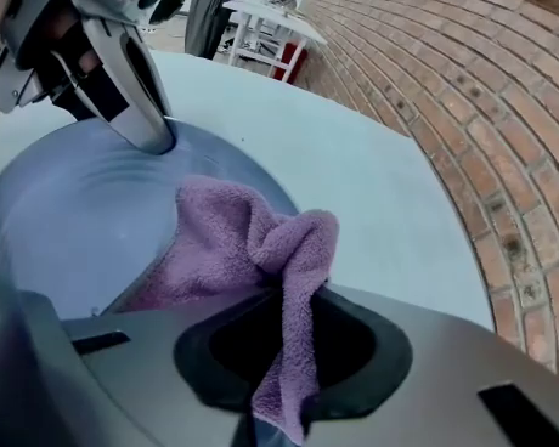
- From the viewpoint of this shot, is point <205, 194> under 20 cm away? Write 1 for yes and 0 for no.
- 1
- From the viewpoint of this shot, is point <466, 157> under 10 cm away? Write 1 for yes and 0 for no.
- 0
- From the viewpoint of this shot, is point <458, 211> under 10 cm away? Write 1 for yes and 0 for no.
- 0
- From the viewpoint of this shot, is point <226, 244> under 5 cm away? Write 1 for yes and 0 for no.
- 0
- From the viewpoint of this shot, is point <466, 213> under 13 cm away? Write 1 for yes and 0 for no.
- 0
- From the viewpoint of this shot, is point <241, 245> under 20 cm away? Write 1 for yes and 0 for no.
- 1
